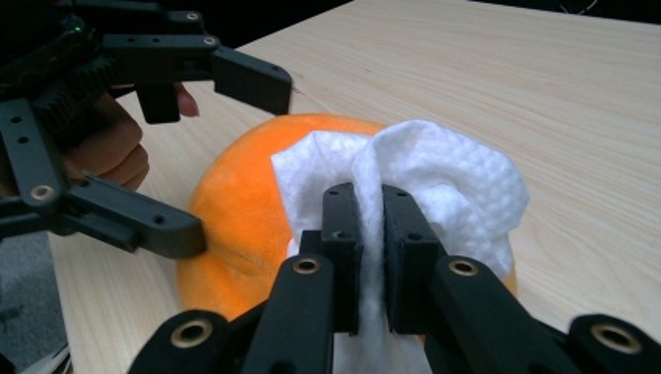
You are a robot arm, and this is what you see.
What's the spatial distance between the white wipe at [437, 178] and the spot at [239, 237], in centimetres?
6.4 cm
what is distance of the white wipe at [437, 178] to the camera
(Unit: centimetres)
10.3 cm
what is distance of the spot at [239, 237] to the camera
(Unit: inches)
4.2 in
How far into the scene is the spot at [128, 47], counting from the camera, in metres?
0.146 m
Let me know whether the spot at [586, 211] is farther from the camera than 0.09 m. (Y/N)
Y
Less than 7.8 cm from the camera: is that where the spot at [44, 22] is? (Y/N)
N
